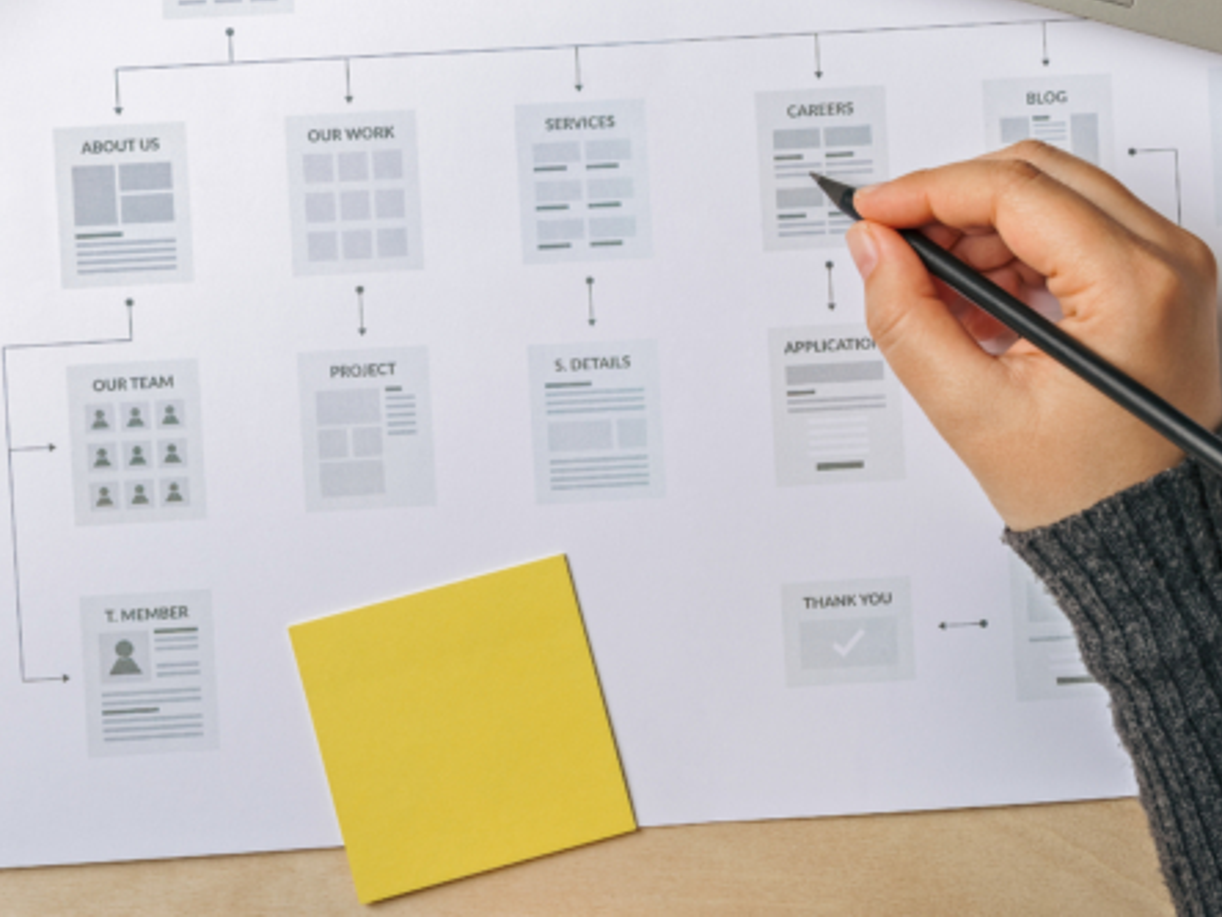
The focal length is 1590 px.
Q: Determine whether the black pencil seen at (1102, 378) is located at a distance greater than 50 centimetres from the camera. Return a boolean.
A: False
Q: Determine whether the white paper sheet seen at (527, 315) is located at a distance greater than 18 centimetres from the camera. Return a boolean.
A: True
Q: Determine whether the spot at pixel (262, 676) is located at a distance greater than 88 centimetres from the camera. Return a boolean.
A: False
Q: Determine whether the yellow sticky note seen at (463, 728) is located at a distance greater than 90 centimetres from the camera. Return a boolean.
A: False
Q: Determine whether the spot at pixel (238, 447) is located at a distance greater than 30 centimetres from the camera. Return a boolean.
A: True
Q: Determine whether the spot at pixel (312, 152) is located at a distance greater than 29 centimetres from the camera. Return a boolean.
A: True
